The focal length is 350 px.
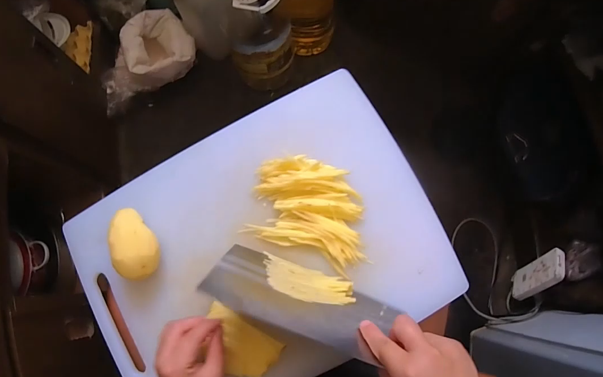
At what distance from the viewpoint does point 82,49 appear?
813 millimetres

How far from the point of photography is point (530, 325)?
0.59 metres

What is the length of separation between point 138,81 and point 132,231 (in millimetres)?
598

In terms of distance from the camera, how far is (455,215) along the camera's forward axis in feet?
2.65

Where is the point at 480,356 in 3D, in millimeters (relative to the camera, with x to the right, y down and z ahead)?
(426, 359, 653)

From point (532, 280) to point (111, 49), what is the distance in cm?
131.9

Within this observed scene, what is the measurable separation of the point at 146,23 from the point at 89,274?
703 millimetres

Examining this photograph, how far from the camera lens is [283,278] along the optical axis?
13.37 inches

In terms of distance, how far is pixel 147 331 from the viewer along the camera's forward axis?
363 mm

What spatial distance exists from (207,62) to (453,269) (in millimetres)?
800

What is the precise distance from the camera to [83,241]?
397 millimetres

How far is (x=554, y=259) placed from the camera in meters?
0.60

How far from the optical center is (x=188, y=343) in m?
0.30

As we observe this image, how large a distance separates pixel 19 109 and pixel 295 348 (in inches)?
22.72

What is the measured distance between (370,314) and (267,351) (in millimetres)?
121

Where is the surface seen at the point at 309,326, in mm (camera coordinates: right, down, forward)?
(9, 114, 277)

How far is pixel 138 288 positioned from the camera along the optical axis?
1.242 feet

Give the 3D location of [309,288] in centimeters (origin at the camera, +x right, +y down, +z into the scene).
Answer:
(0.9, 9.7, 33.7)
